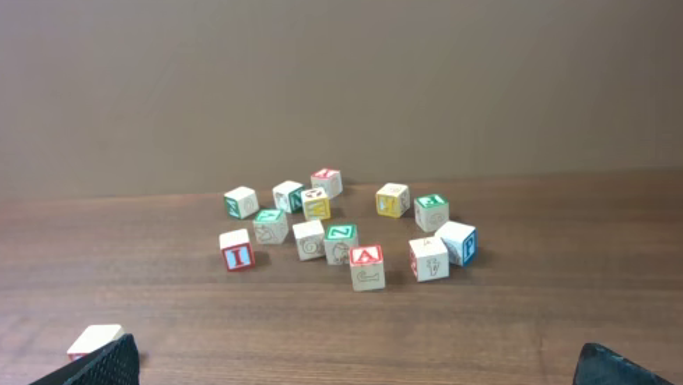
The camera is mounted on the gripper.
Give the depth of point 2,320 relative to the camera. Use mm. Digits only.
Answer: 458
I'd like to know the distance between point 4,382 and point 138,324. Use mm. Digits only.
Answer: 105
Could you estimate how far point 22,133 is from the camera (mm)? Digits only.
Answer: 703
Compute the depth difference, point 516,3 minus point 4,382. Use mm. Digits only.
Answer: 140
What distance is point 225,269 from the camera at (mm)? Digits only.
Answer: 486
Give the depth of point 138,324 relative to the camera. Use mm. Digits only.
Answer: 420
Point 562,84 — depth (mm)? Digits only.
Answer: 544
Using depth, how far is point 516,3 from point 562,84 (mm)? Digits only.
Answer: 114
